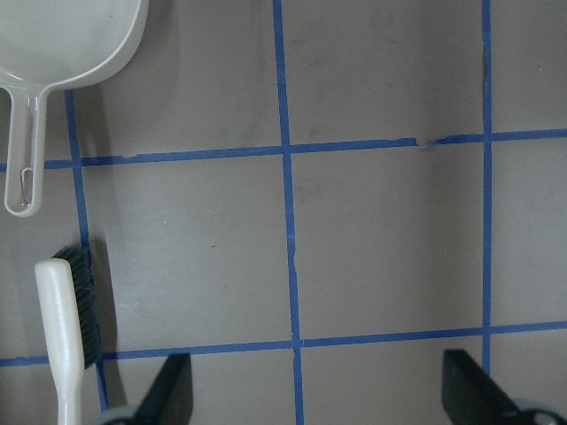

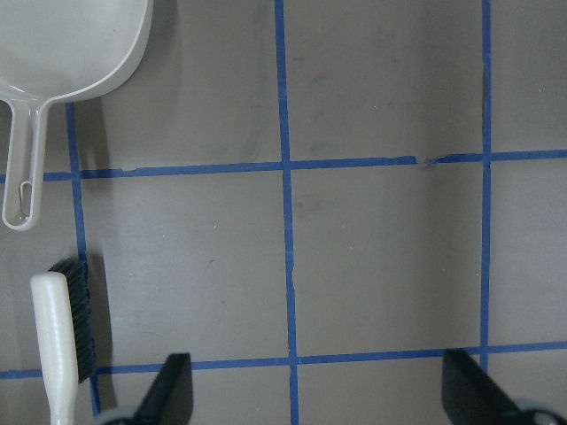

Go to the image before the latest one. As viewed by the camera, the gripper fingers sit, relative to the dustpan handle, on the right.
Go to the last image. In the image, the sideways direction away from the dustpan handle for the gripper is right.
